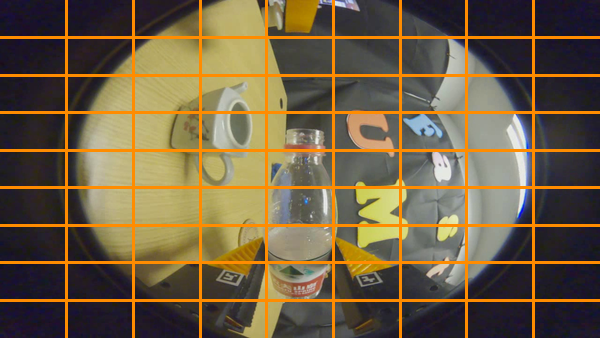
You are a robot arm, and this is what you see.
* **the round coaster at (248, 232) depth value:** 29.9 cm
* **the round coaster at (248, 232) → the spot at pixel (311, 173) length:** 27.2 cm
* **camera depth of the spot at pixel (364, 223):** 65.9 cm
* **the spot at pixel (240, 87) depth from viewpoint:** 13.1 cm
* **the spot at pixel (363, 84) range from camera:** 100.1 cm
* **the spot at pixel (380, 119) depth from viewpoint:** 89.1 cm
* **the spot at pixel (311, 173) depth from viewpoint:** 11.2 cm
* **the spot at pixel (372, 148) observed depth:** 80.8 cm
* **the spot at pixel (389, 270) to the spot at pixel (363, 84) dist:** 140.2 cm
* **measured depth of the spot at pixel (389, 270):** 6.2 cm
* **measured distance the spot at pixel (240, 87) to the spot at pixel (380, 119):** 103.0 cm
